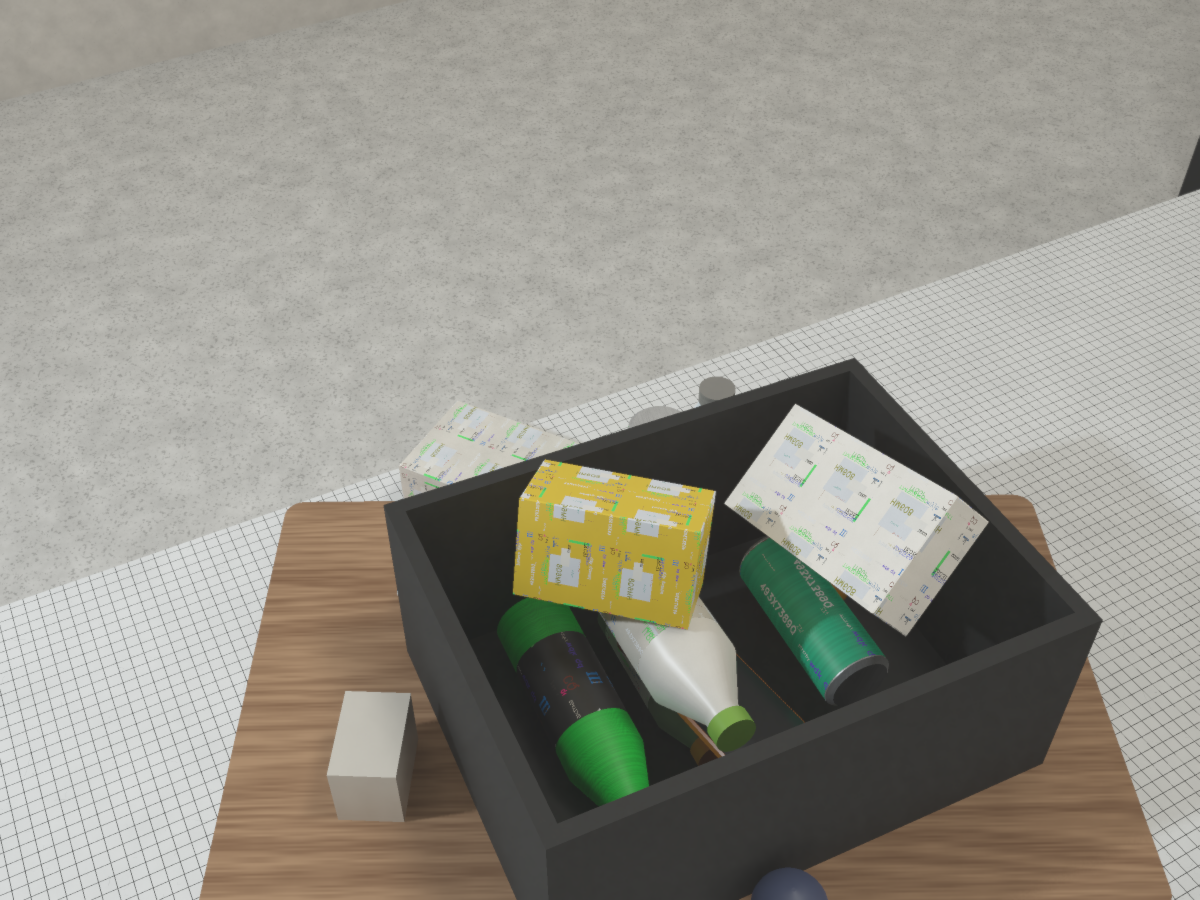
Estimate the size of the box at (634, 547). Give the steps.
True size ≈ 13.0 cm
Opposite edges: (517, 526), (705, 561)
Apparent size = sqrt((705 - 517)^2 + (561 - 526)^2) = 191 px
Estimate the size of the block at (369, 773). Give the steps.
True size ≈ 9.2 cm
Opposite edges: (362, 820), (383, 692)
Apparent size = sqrt((383 - 362)^2 + (820 - 692)^2) = 130 px
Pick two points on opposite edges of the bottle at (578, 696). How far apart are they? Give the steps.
True size ≈ 5.8 cm
Opposite edges: (538, 716), (609, 681)
Apparent size = sqrt((609 - 538)^2 + (716 - 681)^2) = 79 px
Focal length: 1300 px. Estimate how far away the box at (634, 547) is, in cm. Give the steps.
Distance = focal length * true size / apparent size = 1300 * 13.0 / 191 = 88.5 cm
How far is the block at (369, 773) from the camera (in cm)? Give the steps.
Distance = focal length * true size / apparent size = 1300 * 9.2 / 130 = 92.0 cm
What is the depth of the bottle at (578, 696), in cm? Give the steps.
Distance = focal length * true size / apparent size = 1300 * 5.8 / 79 = 95.4 cm
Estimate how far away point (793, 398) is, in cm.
103.6
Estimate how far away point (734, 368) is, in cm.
131.2
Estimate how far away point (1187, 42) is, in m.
3.288
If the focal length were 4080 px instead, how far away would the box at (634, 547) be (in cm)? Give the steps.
Distance = focal length * true size / apparent size = 4080 * 13.0 / 191 = 277.7 cm
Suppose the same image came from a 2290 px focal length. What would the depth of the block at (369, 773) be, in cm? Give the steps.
Distance = focal length * true size / apparent size = 2290 * 9.2 / 130 = 162.1 cm
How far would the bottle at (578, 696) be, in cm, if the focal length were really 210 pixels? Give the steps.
Distance = focal length * true size / apparent size = 210 * 5.8 / 79 = 15.4 cm
